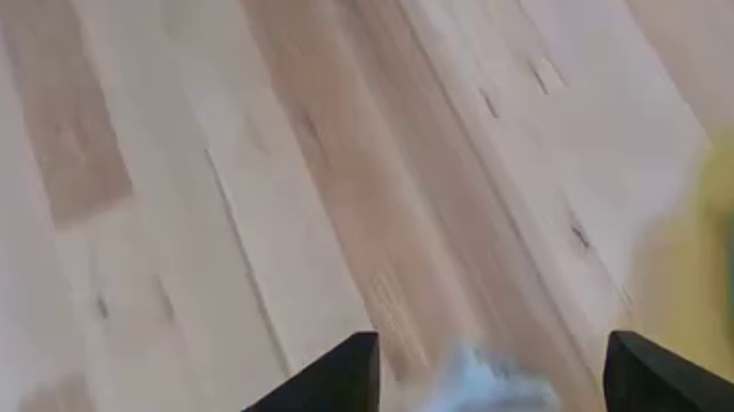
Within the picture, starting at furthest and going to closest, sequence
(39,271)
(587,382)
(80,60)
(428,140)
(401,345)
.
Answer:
(80,60), (39,271), (428,140), (401,345), (587,382)

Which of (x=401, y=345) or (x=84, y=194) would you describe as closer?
(x=401, y=345)

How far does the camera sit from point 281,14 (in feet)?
1.134

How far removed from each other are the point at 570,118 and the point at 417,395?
0.145 m

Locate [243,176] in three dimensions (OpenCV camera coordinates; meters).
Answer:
(-0.060, -0.014, 0.320)

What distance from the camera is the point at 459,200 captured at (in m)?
0.289

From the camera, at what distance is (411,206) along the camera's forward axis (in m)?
0.294

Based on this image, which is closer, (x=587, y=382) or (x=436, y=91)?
(x=587, y=382)

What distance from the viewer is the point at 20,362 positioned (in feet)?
1.044

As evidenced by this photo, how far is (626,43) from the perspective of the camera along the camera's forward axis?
0.961ft

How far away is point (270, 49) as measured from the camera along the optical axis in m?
0.340

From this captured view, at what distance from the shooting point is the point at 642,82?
0.285 meters

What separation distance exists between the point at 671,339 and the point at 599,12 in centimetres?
16.0

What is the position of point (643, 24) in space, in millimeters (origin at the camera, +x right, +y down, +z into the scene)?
(133, -87, 294)

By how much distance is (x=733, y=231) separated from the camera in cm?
25.4

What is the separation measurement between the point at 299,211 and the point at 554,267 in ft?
0.405

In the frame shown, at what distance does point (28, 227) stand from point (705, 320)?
1.088 ft

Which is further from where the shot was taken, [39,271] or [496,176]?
[39,271]

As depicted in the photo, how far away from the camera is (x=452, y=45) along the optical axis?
315 millimetres

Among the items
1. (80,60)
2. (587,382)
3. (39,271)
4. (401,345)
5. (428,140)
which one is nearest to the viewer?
(587,382)

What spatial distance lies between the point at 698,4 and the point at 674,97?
50 mm

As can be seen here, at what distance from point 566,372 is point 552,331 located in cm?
1.8

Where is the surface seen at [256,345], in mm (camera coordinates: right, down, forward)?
(-50, 65, 291)
